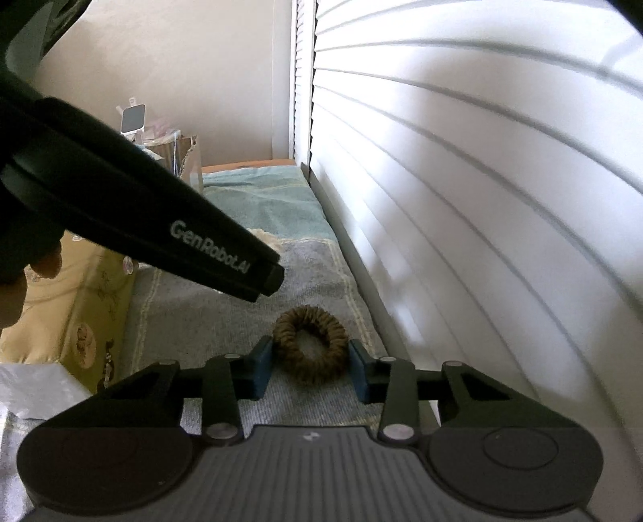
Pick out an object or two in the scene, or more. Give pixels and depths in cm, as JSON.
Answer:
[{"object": "brown scrunchie", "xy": [310, 346], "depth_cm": 15.9}]

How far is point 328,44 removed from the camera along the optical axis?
0.261 m

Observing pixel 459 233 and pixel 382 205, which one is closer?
pixel 459 233

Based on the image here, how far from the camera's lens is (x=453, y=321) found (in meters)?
0.132

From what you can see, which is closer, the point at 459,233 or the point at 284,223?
the point at 459,233

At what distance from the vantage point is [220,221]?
0.206 ft

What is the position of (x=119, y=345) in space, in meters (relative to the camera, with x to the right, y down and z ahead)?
(-0.120, 0.044, 0.158)

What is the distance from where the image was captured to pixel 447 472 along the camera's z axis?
0.138 feet

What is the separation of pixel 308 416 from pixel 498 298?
10.4 cm

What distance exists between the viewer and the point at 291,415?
0.139 metres

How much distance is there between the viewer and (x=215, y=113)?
78.9 centimetres

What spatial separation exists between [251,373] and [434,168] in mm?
124

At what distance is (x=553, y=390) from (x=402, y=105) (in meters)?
0.161

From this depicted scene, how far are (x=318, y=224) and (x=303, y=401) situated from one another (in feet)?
0.566

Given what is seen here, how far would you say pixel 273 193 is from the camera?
0.330 meters

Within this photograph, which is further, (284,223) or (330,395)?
(284,223)

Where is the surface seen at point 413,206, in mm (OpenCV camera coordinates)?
(58, -39, 159)

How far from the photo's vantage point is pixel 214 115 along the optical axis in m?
0.792
